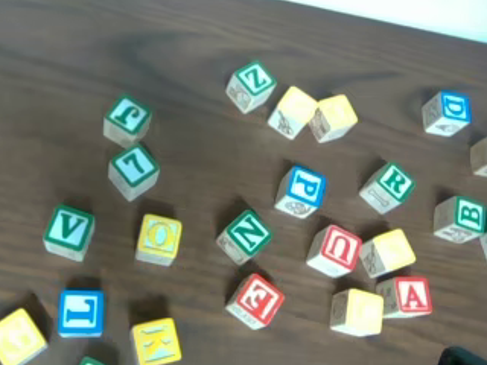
the butterfly block seen at (404, 291) span across - 0.04 m
estimated width of the blue block seen at (82, 301) - 0.03 m
